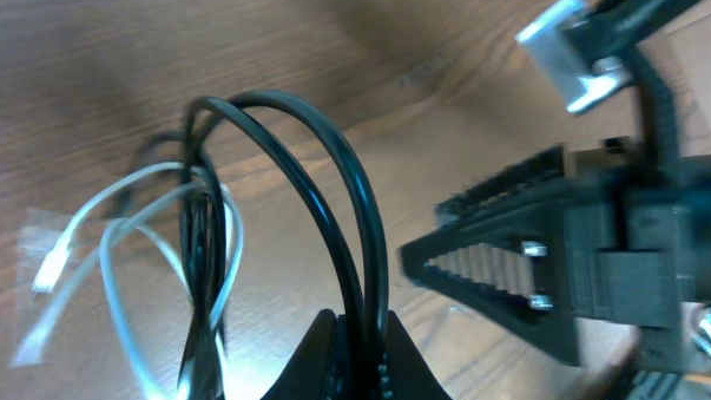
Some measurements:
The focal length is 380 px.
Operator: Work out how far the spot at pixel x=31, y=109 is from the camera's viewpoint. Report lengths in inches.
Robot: 10.6 inches
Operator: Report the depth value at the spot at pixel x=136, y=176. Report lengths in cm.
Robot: 28.9 centimeters
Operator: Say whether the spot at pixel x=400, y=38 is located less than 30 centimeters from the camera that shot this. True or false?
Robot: false
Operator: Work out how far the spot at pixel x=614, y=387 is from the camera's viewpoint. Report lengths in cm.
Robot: 45.2 centimeters
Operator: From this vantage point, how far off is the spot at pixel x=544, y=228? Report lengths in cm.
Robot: 12.9 centimeters
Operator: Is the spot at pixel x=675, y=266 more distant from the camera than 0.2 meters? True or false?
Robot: false
